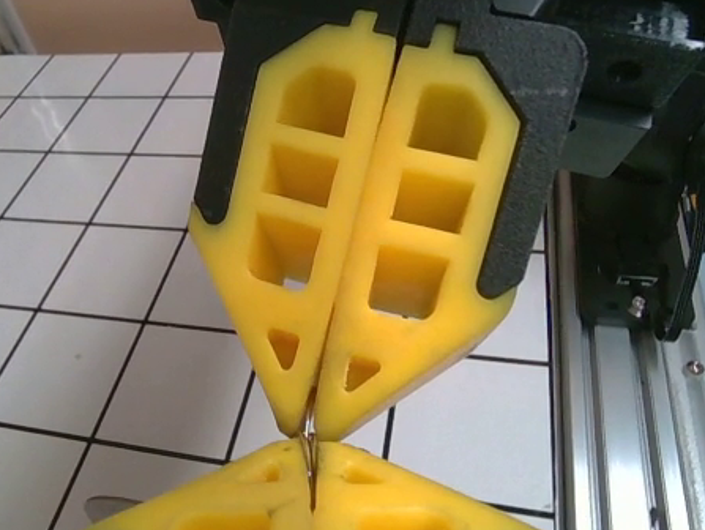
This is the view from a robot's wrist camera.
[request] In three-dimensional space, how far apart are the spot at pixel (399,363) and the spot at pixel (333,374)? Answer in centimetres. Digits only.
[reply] 1.0
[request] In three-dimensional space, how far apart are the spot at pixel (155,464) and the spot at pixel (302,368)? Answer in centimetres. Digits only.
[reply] 35.0
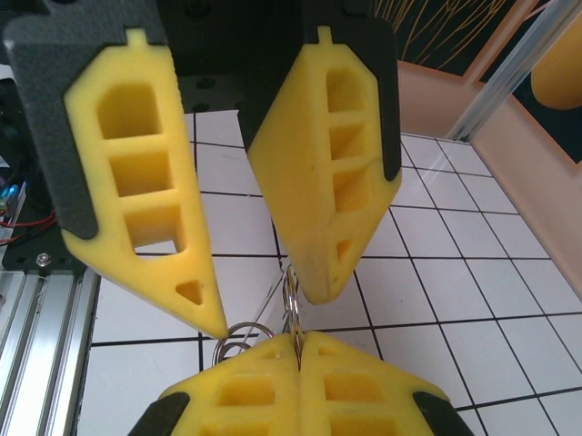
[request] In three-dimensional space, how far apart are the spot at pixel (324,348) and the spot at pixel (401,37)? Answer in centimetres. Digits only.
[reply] 71.1
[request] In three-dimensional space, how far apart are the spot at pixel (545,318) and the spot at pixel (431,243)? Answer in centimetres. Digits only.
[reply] 19.4
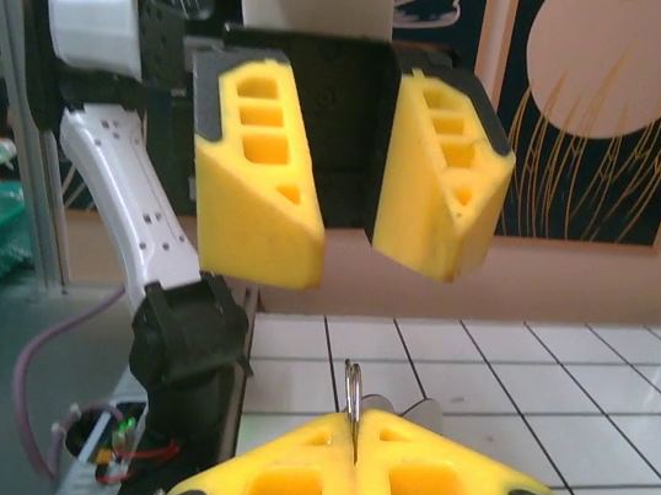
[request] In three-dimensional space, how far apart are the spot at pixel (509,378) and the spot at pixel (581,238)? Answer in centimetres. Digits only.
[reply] 31.1
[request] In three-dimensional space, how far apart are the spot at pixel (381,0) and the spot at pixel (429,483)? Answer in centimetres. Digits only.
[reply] 14.3
